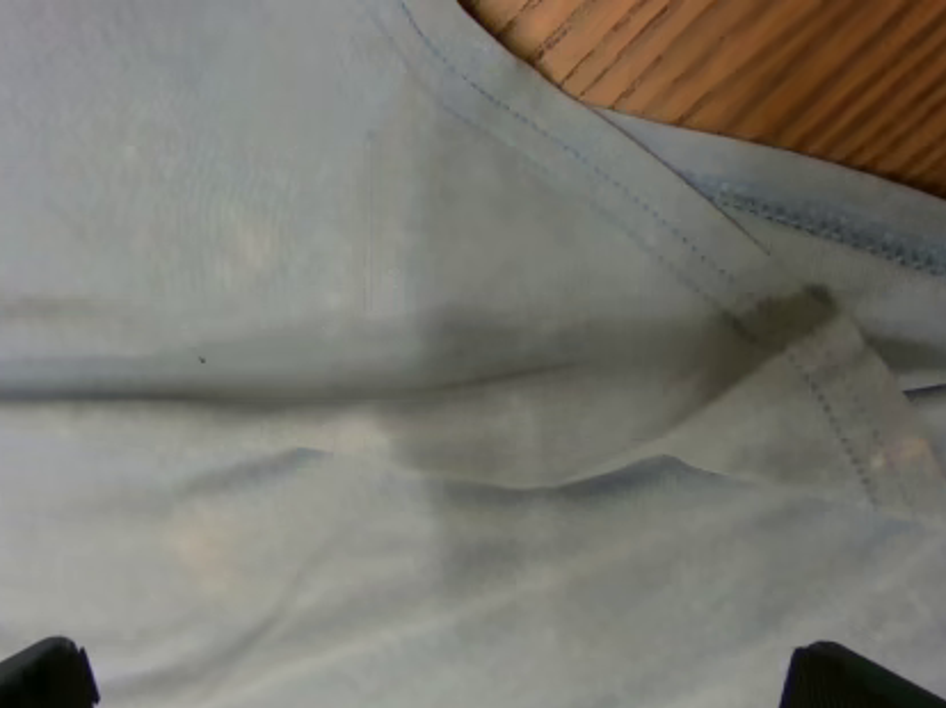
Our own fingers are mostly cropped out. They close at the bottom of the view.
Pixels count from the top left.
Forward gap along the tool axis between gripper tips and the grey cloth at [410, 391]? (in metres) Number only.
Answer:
0.106
